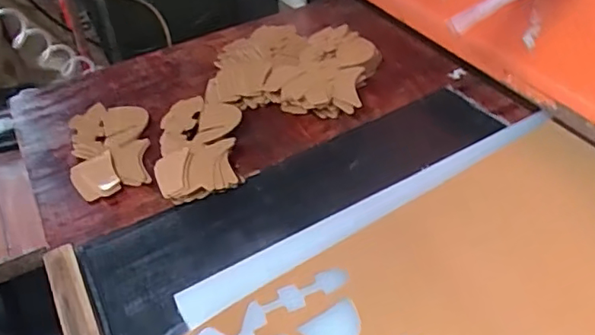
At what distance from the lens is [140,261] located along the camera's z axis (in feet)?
2.170

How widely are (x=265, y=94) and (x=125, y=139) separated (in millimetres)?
222

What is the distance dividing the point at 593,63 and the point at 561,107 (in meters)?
0.067

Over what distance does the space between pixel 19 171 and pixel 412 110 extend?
2.749 feet

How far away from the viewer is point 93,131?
0.874m

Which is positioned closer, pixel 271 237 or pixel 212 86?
pixel 271 237

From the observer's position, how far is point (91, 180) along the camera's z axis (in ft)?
2.592

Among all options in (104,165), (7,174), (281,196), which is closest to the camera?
(281,196)

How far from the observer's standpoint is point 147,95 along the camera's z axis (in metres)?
0.936

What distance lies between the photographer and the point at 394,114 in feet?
2.671

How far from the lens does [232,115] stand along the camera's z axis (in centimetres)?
82.7

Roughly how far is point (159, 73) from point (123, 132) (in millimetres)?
188

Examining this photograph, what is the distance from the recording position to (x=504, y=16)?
72.8 centimetres

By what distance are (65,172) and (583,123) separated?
27.44 inches

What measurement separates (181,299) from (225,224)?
0.439 ft

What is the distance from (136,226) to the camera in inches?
28.03

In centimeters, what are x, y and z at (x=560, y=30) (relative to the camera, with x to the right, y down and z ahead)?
(31.0, -16.2, 66.8)

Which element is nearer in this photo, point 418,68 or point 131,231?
point 131,231

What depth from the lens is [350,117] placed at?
837mm

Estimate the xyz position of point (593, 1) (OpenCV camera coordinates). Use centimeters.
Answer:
(32.3, -18.1, 61.7)

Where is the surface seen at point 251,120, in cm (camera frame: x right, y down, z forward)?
(-7.1, -7.2, 87.0)

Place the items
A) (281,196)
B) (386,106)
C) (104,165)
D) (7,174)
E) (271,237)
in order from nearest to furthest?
(271,237) < (281,196) < (104,165) < (386,106) < (7,174)

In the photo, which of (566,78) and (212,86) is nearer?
(566,78)
